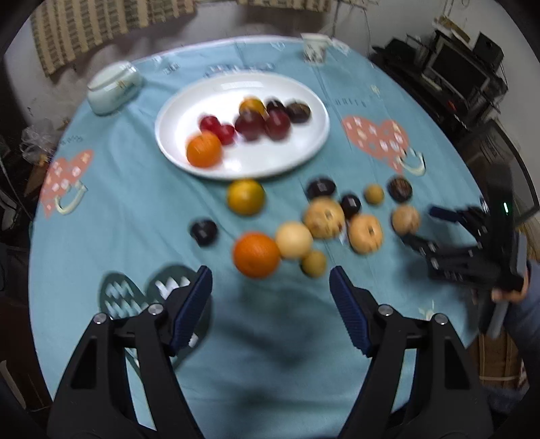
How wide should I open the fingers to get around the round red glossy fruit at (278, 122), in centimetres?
around 3.3 centimetres
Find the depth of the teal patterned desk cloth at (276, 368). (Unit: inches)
around 6.3 inches
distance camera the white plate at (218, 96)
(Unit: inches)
around 12.7 inches
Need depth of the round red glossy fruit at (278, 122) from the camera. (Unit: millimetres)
around 253 millimetres
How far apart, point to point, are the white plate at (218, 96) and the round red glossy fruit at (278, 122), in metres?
around 0.154 metres
